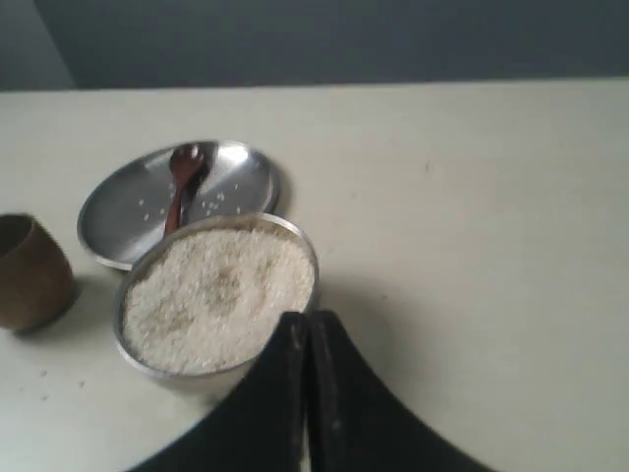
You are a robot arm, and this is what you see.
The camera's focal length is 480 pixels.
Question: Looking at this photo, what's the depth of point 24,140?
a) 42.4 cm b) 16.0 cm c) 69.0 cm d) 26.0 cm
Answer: c)

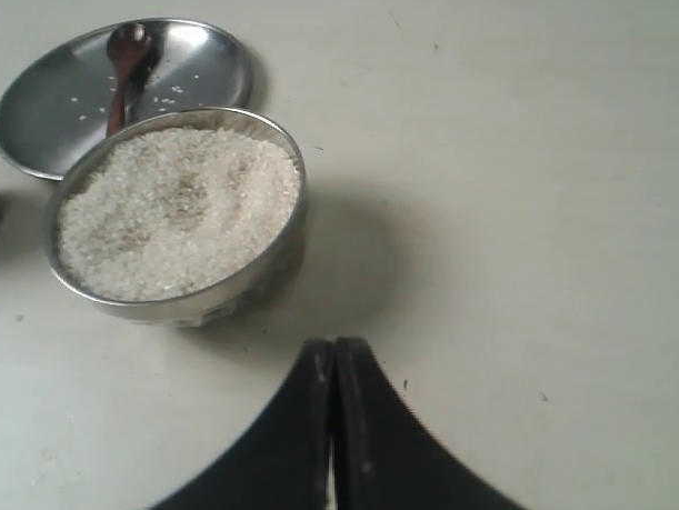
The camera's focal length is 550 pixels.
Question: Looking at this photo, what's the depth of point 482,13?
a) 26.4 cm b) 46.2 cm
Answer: b)

